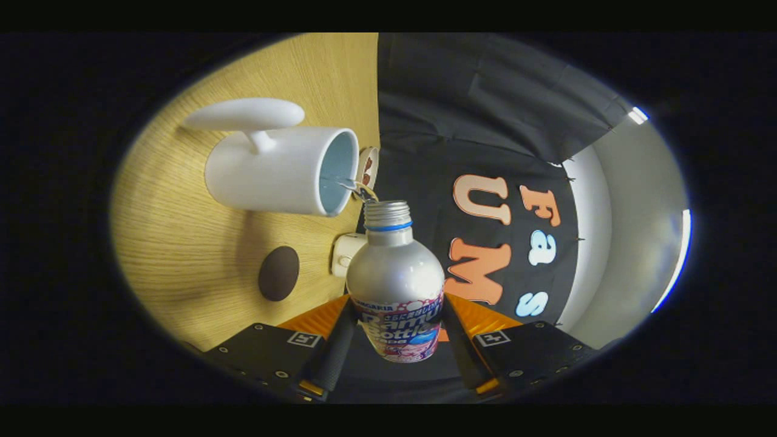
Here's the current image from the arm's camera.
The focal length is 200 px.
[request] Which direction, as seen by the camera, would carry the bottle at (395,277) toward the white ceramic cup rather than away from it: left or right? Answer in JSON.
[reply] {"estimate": "left"}
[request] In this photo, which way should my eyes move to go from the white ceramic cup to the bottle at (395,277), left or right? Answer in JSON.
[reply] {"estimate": "right"}
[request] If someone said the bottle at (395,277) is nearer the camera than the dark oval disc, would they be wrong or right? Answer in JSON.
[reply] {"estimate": "right"}
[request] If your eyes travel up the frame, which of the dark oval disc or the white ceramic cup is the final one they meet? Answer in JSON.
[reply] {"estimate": "the white ceramic cup"}
